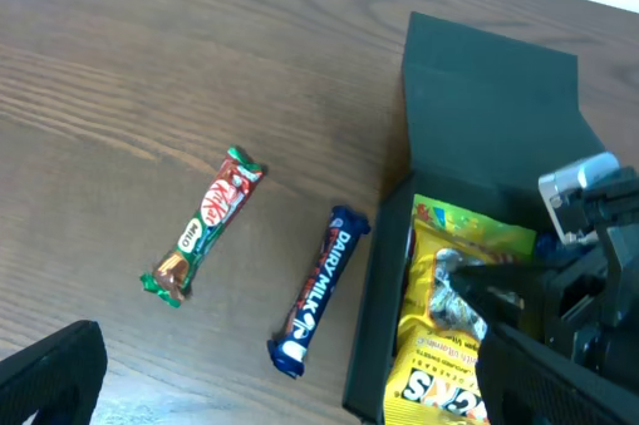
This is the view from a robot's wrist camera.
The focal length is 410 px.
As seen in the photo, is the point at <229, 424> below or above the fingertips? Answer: The point at <229, 424> appears below the fingertips in the photo.
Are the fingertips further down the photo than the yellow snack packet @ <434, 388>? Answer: No.
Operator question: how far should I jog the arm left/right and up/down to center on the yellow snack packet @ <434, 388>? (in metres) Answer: Just 0.093 meters right and 0.146 meters down.
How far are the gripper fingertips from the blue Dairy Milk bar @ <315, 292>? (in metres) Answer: Roughly 0.230 meters.
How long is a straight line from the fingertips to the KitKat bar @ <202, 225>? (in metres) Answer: It measures 0.247 meters.
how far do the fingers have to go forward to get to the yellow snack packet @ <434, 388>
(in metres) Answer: Looks like 0.106 meters.
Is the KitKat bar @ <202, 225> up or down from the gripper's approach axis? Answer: Move down.
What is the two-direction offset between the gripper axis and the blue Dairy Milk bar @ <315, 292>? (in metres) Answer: Move 0.022 meters right and 0.135 meters down.
